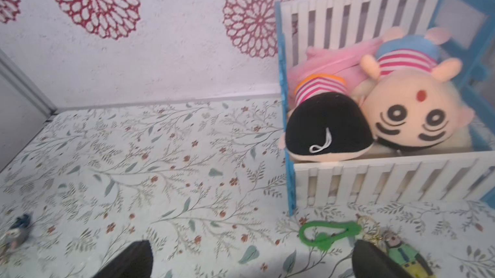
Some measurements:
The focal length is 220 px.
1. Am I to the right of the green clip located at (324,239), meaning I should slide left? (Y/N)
N.
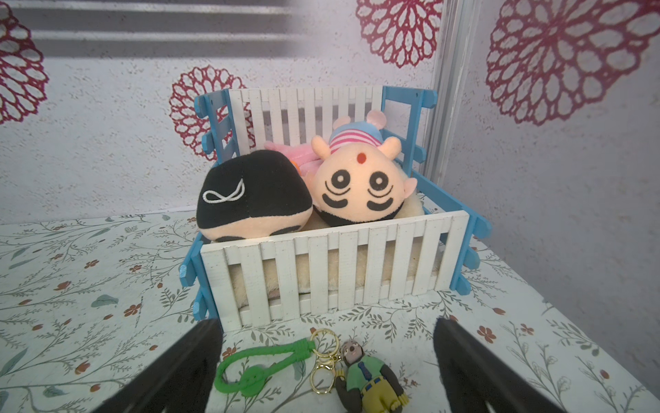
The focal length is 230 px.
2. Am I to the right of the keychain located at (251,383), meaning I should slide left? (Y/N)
Y.
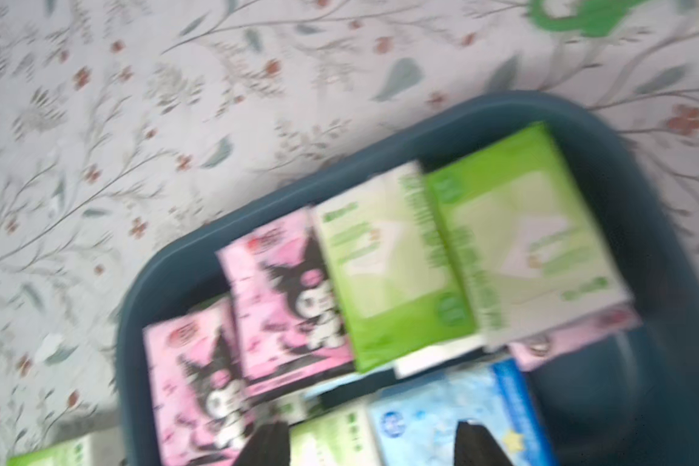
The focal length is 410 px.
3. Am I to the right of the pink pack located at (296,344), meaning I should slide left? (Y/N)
Y.
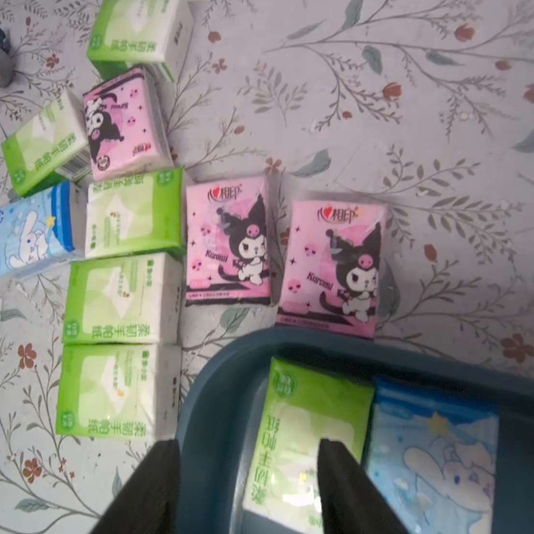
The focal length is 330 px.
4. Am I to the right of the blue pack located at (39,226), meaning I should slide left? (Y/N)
Y.
